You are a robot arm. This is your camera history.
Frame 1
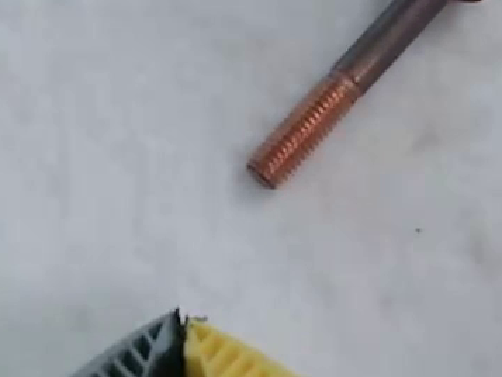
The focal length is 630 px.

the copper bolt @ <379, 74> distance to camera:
6 in
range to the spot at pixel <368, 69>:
6 in
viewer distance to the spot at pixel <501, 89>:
6 in
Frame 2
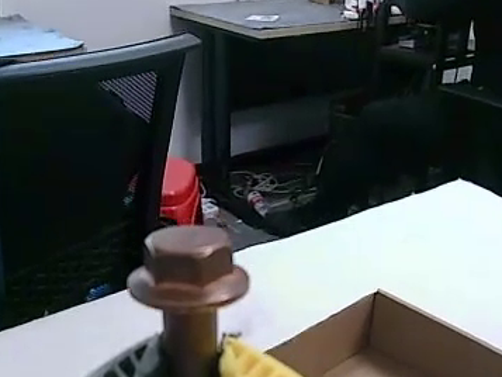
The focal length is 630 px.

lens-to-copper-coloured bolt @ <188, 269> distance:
5 in
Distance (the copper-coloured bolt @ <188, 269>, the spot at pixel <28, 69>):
19 in
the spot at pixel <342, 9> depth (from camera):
99 in
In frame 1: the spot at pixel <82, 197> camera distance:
6 in
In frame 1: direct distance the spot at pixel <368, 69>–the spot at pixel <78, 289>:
3 in
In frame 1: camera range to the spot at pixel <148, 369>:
4 in
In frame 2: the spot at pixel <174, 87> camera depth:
29 in
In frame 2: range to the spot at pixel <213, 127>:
101 in
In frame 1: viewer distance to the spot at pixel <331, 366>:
5 in
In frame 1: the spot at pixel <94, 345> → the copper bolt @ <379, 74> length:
3 in
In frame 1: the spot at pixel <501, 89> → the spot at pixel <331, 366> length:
3 in
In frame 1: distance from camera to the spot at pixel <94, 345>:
5 in
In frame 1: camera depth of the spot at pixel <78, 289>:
6 in
